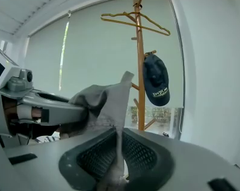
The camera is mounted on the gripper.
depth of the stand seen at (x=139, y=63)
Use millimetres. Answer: 435 mm
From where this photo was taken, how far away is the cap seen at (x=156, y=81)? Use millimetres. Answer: 444 mm
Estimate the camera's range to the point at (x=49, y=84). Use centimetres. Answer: 143 cm
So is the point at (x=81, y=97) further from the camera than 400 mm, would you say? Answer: No
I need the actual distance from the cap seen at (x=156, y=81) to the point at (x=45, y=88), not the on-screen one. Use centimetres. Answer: 193 cm
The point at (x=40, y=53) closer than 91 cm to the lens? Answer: No
